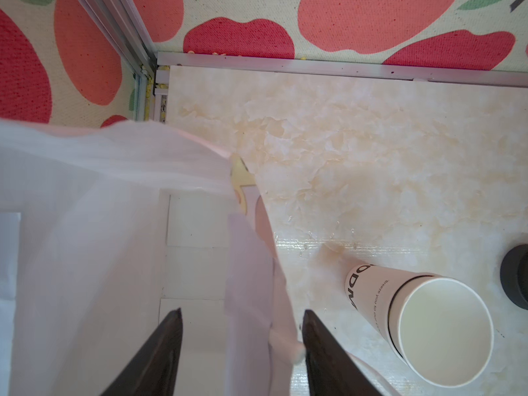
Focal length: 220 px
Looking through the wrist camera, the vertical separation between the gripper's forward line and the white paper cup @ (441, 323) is 0.132 m down.
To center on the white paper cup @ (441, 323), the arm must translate right.
